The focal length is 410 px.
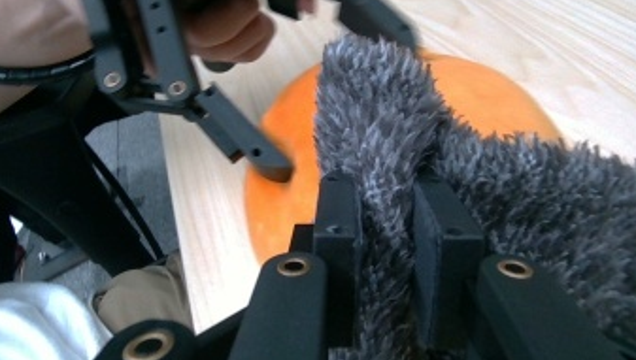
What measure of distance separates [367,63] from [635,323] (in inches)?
3.18

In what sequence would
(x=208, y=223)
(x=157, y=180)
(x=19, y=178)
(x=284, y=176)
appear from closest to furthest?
1. (x=284, y=176)
2. (x=208, y=223)
3. (x=19, y=178)
4. (x=157, y=180)

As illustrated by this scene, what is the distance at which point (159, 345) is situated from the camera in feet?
0.19

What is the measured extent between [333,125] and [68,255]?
149.1 cm

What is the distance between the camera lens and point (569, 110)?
0.22 m

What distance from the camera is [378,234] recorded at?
3.35 inches

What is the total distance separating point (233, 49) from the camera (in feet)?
0.65

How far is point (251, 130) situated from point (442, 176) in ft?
0.23

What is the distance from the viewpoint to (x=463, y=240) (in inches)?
2.66

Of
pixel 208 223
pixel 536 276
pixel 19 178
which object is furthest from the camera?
pixel 19 178

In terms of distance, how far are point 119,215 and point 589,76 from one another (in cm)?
47.6

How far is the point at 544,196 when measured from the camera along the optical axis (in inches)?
3.51

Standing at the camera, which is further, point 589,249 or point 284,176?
point 284,176

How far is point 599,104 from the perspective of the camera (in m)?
0.22

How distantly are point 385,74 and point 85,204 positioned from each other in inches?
17.54

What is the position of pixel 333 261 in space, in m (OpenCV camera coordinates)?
(0.003, 0.014, 0.071)

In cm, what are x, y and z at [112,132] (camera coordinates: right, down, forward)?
(-84.1, -19.5, 171.9)

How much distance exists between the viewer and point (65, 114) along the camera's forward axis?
33.8cm

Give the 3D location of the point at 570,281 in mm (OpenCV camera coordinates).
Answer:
(55, 22, 87)

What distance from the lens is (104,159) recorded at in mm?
1626

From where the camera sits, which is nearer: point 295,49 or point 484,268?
point 484,268

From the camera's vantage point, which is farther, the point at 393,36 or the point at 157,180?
the point at 157,180

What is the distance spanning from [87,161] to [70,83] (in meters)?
0.11
